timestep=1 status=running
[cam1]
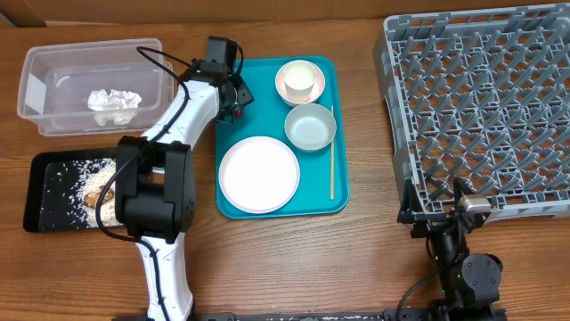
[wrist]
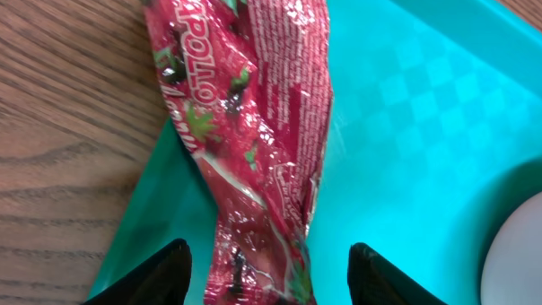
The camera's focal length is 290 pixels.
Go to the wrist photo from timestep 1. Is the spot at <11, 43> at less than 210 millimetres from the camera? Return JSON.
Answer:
{"answer": true}
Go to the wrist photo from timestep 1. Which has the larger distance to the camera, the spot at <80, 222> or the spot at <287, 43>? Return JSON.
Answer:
{"answer": "spot at <80, 222>"}
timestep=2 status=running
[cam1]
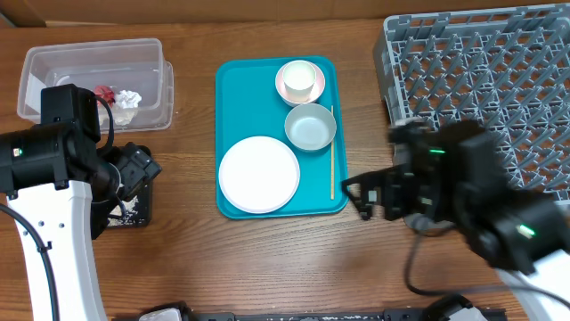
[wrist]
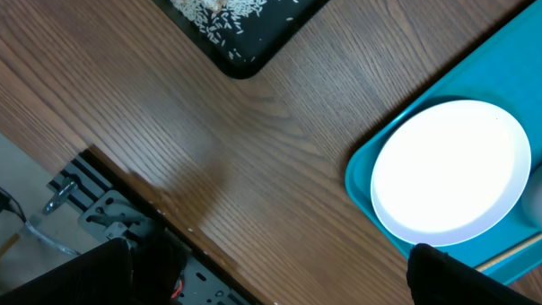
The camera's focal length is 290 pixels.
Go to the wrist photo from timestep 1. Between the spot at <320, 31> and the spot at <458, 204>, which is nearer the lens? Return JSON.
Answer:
{"answer": "spot at <320, 31>"}
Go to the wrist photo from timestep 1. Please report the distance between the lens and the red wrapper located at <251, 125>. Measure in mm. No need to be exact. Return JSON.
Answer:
{"answer_mm": 97}
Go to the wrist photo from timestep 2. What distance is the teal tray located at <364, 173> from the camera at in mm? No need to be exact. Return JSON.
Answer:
{"answer_mm": 356}
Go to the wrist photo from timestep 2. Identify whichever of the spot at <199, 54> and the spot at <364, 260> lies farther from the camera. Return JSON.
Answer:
{"answer": "spot at <364, 260>"}
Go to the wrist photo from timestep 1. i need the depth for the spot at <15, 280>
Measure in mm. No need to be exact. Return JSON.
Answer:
{"answer_mm": 107}
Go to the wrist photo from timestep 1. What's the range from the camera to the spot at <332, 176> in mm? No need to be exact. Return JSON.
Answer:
{"answer_mm": 127}
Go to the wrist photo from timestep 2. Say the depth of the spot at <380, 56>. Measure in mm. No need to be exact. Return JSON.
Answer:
{"answer_mm": 315}
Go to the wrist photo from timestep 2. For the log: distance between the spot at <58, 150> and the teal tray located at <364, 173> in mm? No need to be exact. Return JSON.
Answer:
{"answer_mm": 367}
